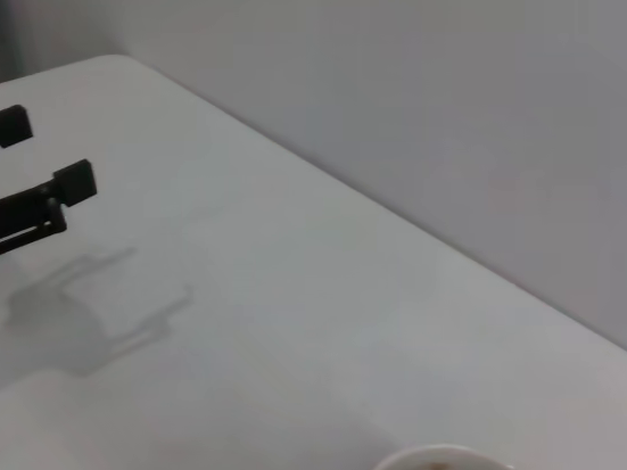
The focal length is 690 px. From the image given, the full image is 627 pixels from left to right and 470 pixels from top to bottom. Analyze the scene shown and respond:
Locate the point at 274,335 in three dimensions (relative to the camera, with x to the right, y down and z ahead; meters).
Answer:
(-0.024, 0.061, 0.418)

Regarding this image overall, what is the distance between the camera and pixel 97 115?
0.605m

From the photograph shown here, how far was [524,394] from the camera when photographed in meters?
0.398

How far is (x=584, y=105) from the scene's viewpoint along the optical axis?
0.368m

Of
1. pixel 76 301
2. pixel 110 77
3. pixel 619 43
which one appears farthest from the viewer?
pixel 110 77

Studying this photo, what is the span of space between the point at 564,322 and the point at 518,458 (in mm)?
114

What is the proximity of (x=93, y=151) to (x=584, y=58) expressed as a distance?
376 mm

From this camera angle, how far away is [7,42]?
888 mm

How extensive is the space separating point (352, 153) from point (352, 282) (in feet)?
0.374

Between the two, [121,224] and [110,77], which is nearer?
[121,224]

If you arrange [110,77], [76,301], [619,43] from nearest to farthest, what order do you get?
[619,43]
[76,301]
[110,77]

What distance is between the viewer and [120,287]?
17.33 inches

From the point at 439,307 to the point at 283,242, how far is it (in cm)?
11.8

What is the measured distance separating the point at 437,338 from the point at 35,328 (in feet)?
0.792

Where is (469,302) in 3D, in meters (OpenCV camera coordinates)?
(0.102, 0.044, 0.453)

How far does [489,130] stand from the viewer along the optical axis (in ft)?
1.378

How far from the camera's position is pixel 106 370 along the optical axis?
389mm

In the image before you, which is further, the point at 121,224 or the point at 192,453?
the point at 121,224

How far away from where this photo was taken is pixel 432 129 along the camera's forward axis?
1.487ft

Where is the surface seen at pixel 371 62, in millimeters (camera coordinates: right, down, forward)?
(39, -117, 467)

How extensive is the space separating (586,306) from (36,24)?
27.20 inches

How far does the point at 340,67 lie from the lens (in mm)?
491
